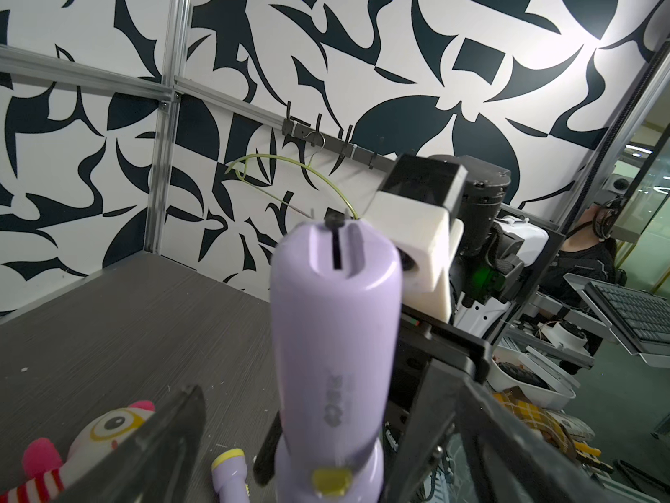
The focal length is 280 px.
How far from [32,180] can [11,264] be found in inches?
5.88

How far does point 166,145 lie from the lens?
0.746 m

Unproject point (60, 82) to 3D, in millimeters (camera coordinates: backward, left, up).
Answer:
(-467, 482, 277)

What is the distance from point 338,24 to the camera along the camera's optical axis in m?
0.636

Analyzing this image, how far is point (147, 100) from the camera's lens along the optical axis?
66.2 cm

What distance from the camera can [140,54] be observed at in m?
0.601

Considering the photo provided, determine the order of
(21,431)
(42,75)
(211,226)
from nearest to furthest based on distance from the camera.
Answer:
(21,431) < (42,75) < (211,226)

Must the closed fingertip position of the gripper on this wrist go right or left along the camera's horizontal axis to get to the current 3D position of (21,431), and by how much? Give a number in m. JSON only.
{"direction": "left", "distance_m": 0.418}

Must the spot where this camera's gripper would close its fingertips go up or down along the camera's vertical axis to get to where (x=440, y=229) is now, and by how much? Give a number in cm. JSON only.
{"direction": "up", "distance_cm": 5.5}

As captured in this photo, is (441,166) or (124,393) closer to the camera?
(441,166)

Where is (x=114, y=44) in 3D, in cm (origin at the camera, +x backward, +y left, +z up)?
(-53.7, 44.4, 38.9)

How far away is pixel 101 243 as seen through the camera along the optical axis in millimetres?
671

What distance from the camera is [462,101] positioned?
0.653 metres

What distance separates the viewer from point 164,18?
625mm

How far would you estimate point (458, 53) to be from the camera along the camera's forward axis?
2.053 feet

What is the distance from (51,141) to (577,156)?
1.088 m

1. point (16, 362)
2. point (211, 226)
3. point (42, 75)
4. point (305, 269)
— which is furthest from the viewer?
point (211, 226)

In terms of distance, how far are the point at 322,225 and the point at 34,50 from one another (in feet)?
2.125

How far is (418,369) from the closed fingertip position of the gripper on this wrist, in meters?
0.073

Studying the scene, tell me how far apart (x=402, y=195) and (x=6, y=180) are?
663 mm

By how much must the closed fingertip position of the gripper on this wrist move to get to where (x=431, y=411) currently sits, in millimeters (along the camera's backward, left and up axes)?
(-32, -46, -19)

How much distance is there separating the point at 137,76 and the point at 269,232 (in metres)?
0.458

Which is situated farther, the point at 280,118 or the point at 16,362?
the point at 280,118

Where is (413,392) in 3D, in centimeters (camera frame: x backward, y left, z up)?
(-16.2, -4.4, -7.4)

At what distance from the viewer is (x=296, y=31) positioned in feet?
2.133

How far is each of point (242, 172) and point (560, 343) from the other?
1.432 meters
